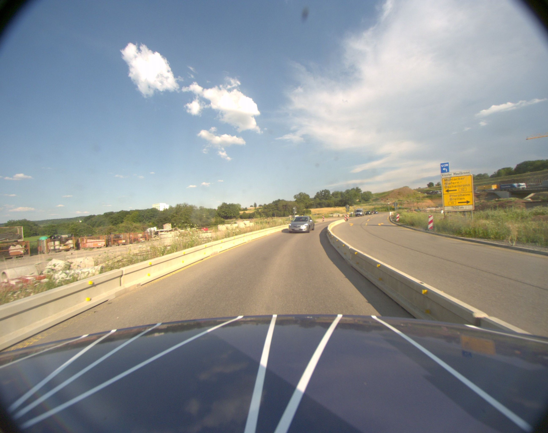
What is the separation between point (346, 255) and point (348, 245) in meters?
4.02

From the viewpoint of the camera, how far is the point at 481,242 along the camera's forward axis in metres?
9.69

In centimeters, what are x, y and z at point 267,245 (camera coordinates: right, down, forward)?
(-41, 150, 1078)

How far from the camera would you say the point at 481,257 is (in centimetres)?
702

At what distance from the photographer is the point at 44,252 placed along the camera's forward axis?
13.5 m

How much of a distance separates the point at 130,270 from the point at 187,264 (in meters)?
1.52

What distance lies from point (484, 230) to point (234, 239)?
47.3ft

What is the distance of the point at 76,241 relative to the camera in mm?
15065

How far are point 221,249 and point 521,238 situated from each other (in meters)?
14.1

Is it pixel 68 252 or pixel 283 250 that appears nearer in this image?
pixel 283 250

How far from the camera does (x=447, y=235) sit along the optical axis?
1225 centimetres

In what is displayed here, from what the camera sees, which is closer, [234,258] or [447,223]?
[234,258]

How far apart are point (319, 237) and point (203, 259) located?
880 centimetres

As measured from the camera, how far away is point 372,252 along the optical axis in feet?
27.1

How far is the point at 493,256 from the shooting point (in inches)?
279

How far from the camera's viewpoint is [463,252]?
7.96 meters

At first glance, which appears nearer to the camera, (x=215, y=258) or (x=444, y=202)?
(x=215, y=258)

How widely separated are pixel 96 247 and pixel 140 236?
11.9ft

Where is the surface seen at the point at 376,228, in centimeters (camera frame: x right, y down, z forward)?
(1060, 99, 2008)

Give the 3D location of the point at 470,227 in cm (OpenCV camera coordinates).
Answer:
(1219, 53, 1204)

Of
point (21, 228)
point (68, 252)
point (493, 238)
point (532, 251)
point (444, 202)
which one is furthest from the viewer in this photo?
point (444, 202)

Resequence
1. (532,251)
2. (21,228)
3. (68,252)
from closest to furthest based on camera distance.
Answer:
(532,251) → (21,228) → (68,252)

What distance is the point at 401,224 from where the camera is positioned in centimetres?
2155
